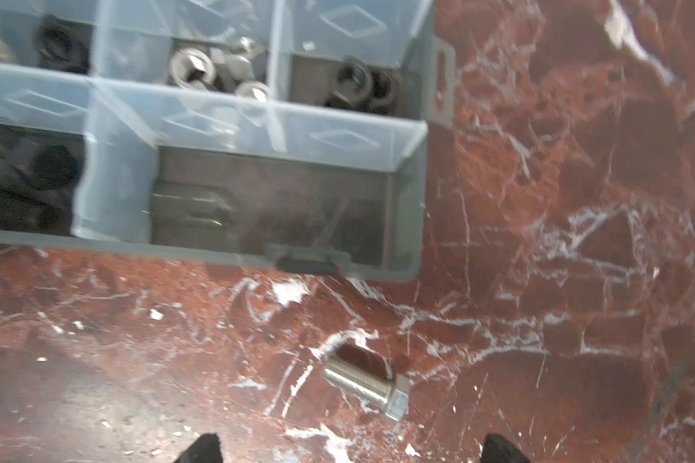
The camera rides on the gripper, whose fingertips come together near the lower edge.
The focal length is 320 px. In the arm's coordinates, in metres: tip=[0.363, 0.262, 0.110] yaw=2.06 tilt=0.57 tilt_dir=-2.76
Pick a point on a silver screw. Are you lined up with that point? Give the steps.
Silver screw: at (385, 394)
Going straight down, the gripper lands at: (332, 380)
Error right in the picture: about 0.029 m
Error up in the picture: about -0.007 m
Picture right, in the arm's axes = (cos(yaw), sin(yaw)) = (cos(2.06), sin(2.06)) = (-0.470, 0.883)
Picture up, in the arm's axes = (-sin(yaw), cos(yaw)) = (-0.883, -0.470)
Move = error right * picture right + error up * picture up = 0.029 * (-0.470, 0.883) + (-0.007) * (-0.883, -0.470) = (-0.007, 0.029) m
New position = tip + move = (0.363, 0.262) + (-0.007, 0.029) = (0.356, 0.291) m
Length of the move = sqrt((-0.007)^2 + 0.029^2) = 0.030 m
Lined up (within 0.02 m)? 0.030 >= 0.02, so no
